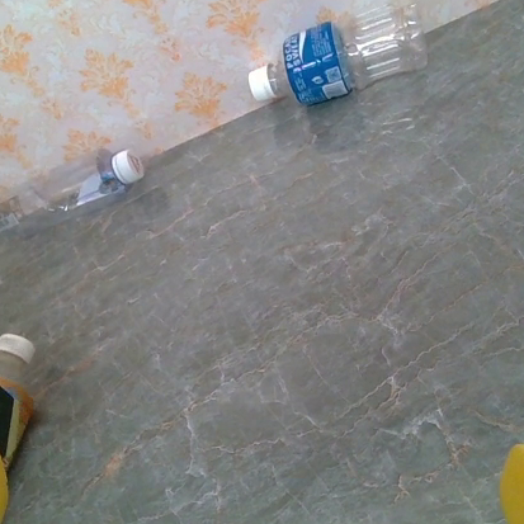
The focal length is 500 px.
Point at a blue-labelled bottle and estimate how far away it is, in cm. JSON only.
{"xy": [329, 60], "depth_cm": 43.2}
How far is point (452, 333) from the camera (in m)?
0.295
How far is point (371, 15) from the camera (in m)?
0.445
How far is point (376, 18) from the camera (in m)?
0.434
